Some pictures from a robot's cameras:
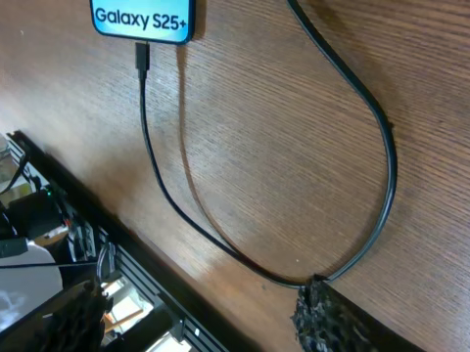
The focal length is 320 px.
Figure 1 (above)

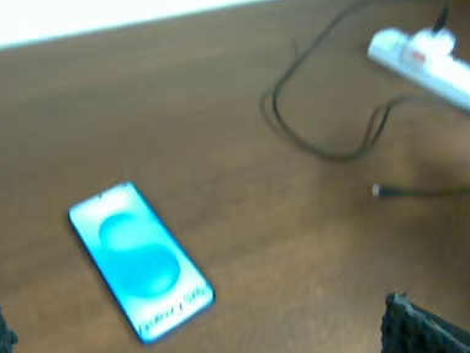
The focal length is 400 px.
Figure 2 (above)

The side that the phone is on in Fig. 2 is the left.
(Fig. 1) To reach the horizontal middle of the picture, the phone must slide right.
